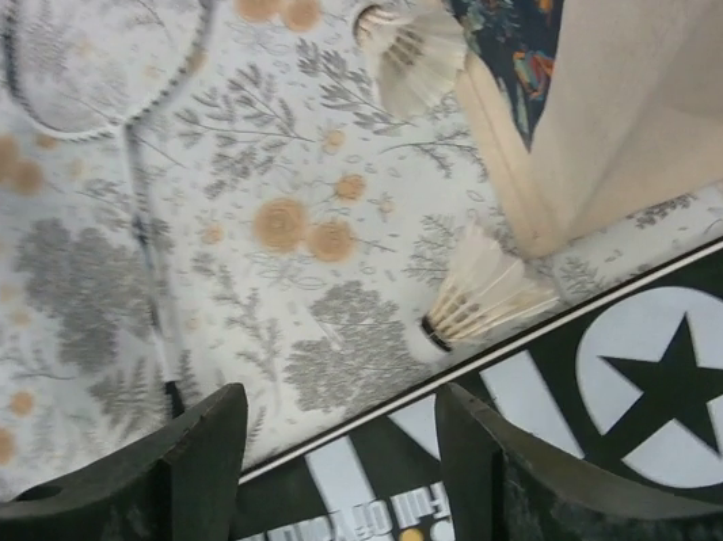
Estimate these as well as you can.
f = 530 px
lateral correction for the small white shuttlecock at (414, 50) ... 46 mm right
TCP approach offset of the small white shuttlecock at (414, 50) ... 253 mm
